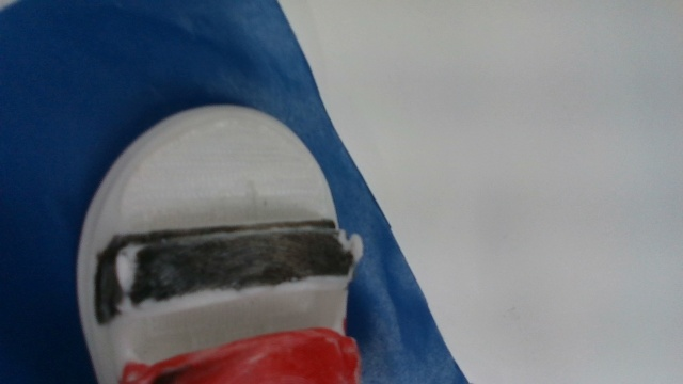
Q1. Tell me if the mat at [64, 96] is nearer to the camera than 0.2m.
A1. yes

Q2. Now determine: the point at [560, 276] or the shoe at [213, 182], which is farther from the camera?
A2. the point at [560, 276]

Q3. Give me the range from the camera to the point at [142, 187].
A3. 0.100m

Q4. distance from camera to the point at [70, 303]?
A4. 0.106m

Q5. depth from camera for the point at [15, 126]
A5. 0.100m

